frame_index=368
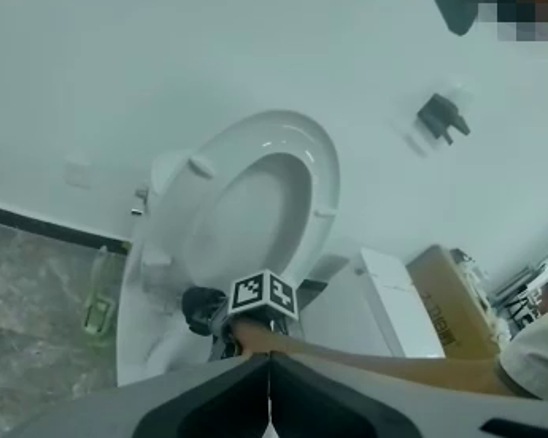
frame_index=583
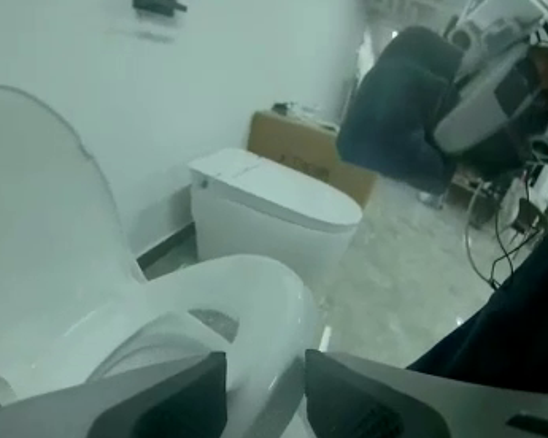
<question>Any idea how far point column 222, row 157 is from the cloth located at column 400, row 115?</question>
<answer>~0.975 meters</answer>
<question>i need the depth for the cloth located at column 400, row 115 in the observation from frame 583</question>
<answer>~0.116 meters</answer>
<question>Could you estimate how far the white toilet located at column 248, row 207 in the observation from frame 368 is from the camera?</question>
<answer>~0.450 meters</answer>
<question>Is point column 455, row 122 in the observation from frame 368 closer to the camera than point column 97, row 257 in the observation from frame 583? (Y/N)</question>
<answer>N</answer>
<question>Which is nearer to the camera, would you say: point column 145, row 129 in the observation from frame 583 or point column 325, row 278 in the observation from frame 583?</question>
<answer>point column 145, row 129 in the observation from frame 583</answer>
